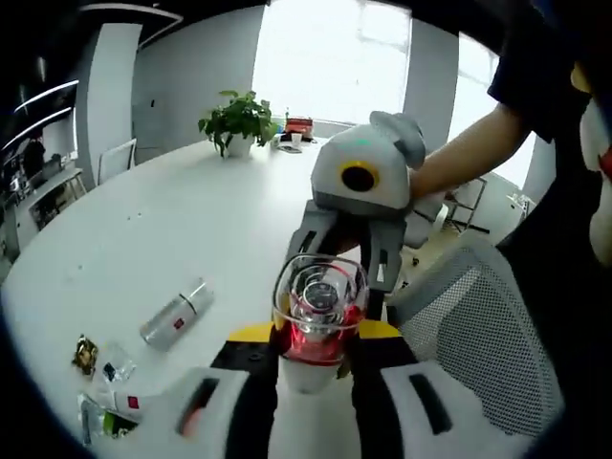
how much farther the counter at (143, 249) is than the tube at (177, 316): 11.0 centimetres
the spot at (394, 64) vs the spot at (222, 297) nearer: the spot at (222, 297)
distance from camera to the spot at (227, 174): 67.2 centimetres
the spot at (217, 151)/the spot at (248, 197) farther from lens: the spot at (217, 151)
camera-nearest of the spot at (176, 261) and the spot at (257, 208): the spot at (176, 261)
